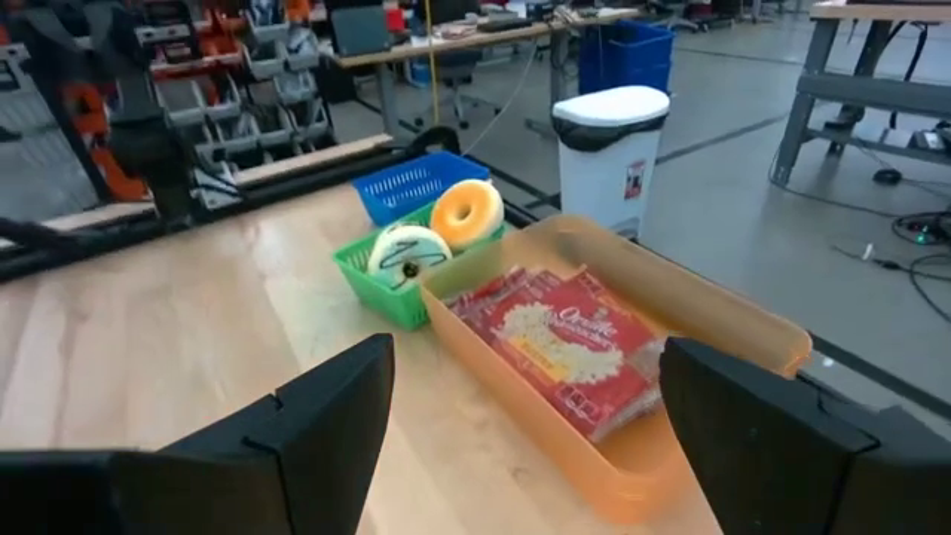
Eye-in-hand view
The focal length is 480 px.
Input: if the hand moves 0.7 m straight ahead, does it still fall short of the donut at (x=467, y=216)
Output: No
Input: The donut at (x=467, y=216) right of the gripper?
Output: No
